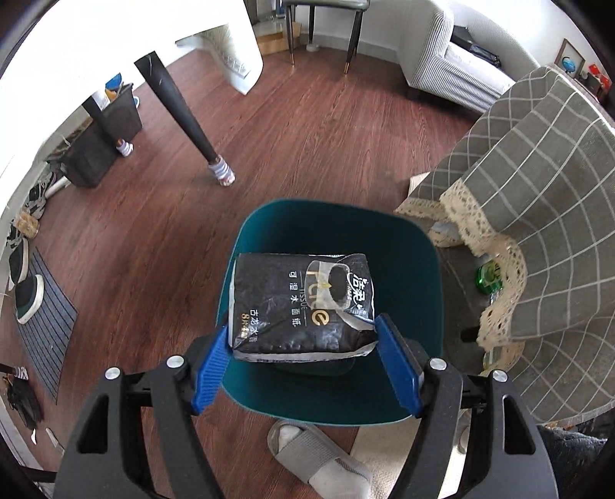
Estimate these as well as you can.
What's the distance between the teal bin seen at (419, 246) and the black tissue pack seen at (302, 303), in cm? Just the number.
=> 20.5
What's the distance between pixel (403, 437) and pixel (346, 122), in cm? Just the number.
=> 96.3
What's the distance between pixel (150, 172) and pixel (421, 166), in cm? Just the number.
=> 90.5
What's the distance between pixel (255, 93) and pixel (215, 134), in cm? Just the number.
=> 31.5
